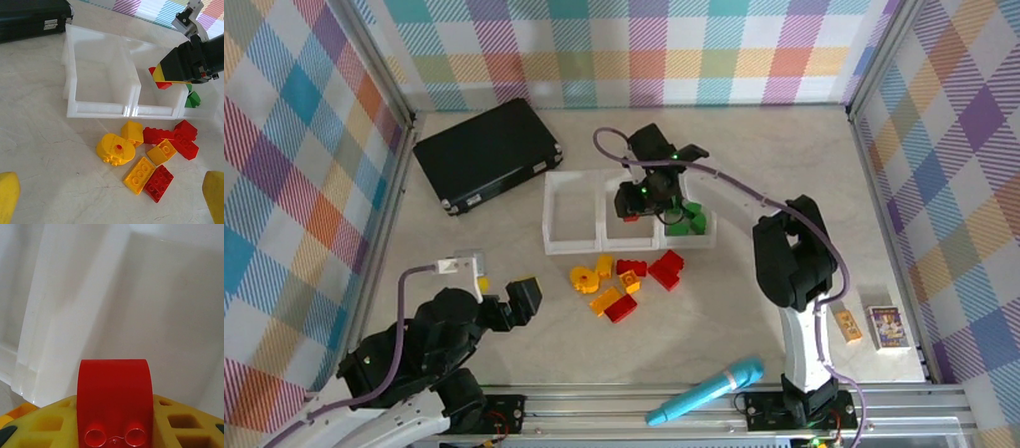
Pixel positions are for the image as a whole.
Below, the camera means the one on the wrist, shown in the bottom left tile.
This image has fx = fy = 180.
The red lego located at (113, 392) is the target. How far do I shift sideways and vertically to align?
left: 0.0 inches, up: 0.8 inches
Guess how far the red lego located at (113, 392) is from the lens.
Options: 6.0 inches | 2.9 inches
2.9 inches
